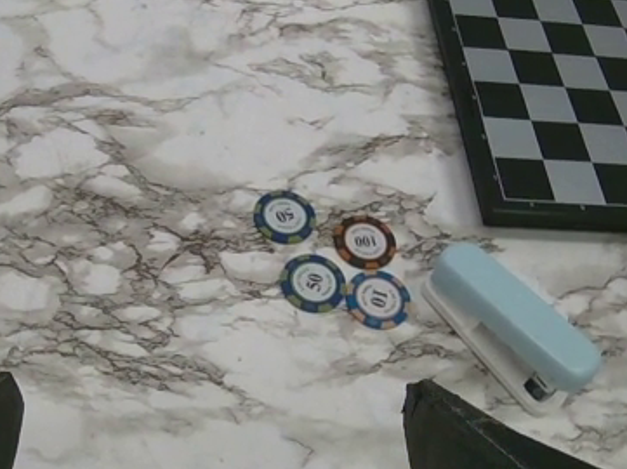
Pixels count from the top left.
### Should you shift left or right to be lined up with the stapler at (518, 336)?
right

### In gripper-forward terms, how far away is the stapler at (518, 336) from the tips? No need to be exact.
about 14 cm

